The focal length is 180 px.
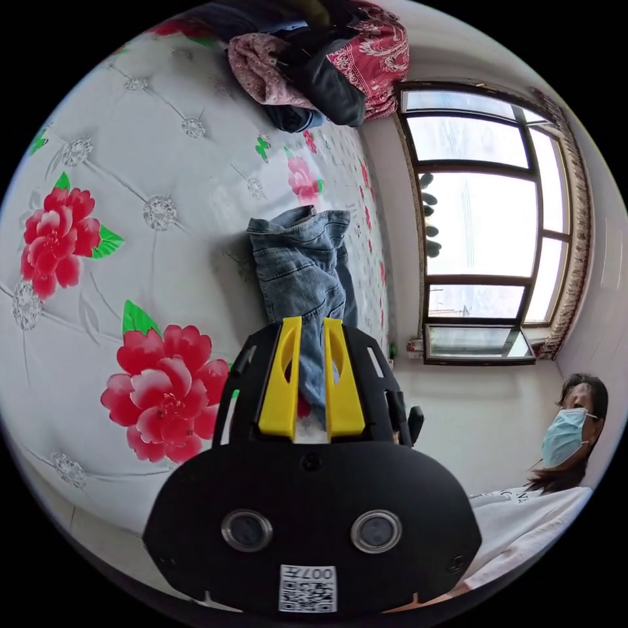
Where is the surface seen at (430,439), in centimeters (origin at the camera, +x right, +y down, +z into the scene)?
(113.5, 121.9, 139.7)

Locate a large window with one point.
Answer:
[478, 222]

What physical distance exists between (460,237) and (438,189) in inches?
21.96

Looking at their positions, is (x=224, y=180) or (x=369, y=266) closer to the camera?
(x=224, y=180)

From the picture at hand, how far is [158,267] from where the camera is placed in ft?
0.393

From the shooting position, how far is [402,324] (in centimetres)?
212.2

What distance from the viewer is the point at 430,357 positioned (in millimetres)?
1797

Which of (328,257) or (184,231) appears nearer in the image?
(184,231)

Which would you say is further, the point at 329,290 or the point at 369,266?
the point at 369,266

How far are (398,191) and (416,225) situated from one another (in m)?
0.346

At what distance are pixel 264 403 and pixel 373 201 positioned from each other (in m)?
1.626

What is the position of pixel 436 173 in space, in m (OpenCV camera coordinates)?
(1.186, -1.435, 1.248)

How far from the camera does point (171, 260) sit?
5.12 inches

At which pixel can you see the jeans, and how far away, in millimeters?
(297, 262), 203 millimeters

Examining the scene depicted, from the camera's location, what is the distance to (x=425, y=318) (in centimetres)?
214.8

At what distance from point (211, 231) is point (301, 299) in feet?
0.416

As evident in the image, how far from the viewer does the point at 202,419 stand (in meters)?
0.152

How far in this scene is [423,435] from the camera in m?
1.464

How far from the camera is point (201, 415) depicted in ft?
0.499

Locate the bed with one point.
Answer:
(131, 216)
